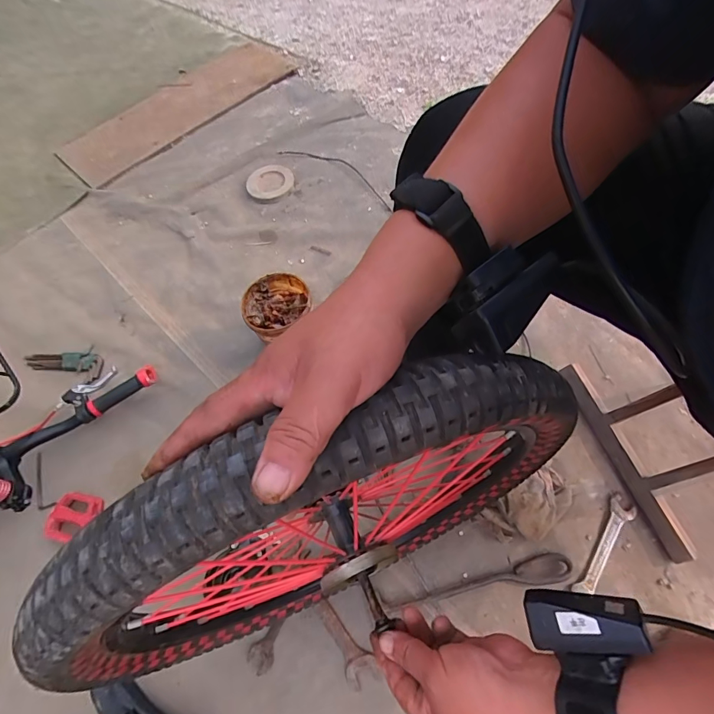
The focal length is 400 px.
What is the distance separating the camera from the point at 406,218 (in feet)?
0.741

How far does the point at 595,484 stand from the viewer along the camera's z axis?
24.71 inches

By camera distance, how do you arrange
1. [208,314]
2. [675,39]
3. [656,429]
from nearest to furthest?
[675,39] → [656,429] → [208,314]

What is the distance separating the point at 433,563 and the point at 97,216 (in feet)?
3.758

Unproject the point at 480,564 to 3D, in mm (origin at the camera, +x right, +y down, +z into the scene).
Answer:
(187, 315, 606)

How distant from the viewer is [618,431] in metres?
0.654

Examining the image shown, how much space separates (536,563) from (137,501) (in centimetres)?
59.6

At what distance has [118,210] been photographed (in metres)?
1.054

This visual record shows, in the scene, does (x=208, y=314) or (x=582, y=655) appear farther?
(x=208, y=314)

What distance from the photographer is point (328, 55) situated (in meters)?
1.268

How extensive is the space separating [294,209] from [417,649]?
943 millimetres

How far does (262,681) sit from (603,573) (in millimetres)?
508

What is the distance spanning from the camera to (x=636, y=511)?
60.8 cm

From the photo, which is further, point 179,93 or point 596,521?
point 179,93

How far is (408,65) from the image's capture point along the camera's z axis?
121.3 centimetres

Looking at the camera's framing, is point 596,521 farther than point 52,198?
No

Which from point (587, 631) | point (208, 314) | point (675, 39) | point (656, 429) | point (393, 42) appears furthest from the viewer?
point (393, 42)

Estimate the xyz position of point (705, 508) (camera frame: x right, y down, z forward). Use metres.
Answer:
(0.535, 0.232, 0.613)

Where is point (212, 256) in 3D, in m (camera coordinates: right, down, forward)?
(-0.340, -0.237, 0.942)

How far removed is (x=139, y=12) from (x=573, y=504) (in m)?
2.458

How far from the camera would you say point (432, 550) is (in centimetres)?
60.8

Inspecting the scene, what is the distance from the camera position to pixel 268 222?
0.998 metres

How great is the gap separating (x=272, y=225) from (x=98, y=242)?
44.7cm
